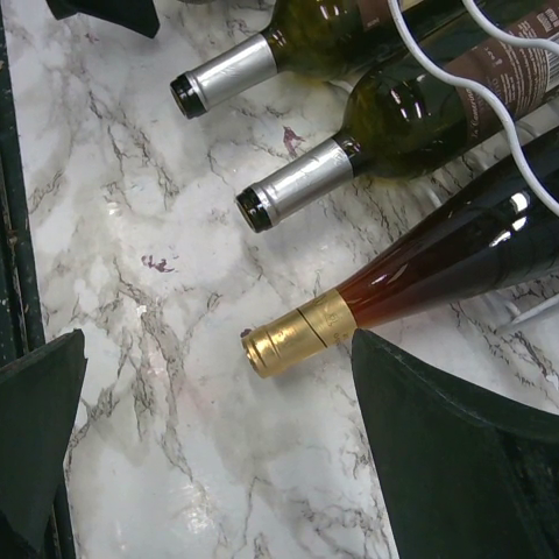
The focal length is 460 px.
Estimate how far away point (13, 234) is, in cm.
35.2
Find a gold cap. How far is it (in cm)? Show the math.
Position in the image: (322, 323)
Edges: (250, 359), (348, 309)
Size in pixels = sqrt((348 - 250)^2 + (359 - 309)^2) = 110 px
Real size: about 6.1 cm
Distance = focal length * real size / size in pixels = 460 * 6.1 / 110 = 25.5 cm
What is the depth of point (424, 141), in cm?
26.0
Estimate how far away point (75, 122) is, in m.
0.369
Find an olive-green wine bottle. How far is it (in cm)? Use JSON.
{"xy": [322, 40], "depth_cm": 29.0}
